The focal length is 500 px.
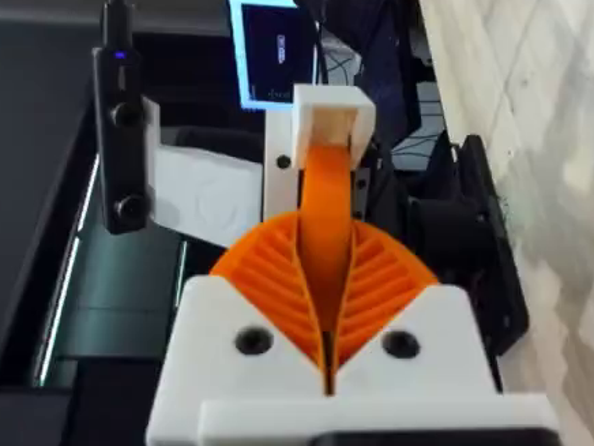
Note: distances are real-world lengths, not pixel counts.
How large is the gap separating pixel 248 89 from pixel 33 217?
1440mm

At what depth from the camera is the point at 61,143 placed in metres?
2.941

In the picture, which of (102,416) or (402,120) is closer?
(402,120)

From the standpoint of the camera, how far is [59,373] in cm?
270.5

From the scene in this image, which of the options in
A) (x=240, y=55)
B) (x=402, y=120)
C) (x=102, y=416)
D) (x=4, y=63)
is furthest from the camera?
(x=4, y=63)

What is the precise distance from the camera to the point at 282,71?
2.004 metres

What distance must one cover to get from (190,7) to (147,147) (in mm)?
3275

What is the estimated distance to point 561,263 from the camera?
0.325 metres

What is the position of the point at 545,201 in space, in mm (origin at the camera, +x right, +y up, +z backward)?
(177, 16, -349)

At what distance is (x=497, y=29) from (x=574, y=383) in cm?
30.7

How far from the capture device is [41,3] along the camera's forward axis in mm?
3215

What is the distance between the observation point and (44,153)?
9.504 ft

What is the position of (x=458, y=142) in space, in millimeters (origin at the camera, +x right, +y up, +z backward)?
(177, 88, -540)

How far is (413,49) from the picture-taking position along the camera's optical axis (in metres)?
0.890

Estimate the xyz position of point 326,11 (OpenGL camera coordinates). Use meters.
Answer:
(0.063, 0.450, -1.047)

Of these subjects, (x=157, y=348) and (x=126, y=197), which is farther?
(x=157, y=348)

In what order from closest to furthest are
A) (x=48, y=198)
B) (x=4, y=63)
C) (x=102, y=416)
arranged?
(x=102, y=416)
(x=48, y=198)
(x=4, y=63)

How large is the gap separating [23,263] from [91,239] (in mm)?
922

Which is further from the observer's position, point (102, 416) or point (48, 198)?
point (48, 198)

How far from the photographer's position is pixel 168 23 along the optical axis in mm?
3314

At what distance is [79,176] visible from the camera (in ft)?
10.383

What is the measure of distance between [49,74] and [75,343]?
1.690 meters

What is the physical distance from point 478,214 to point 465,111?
0.488 ft
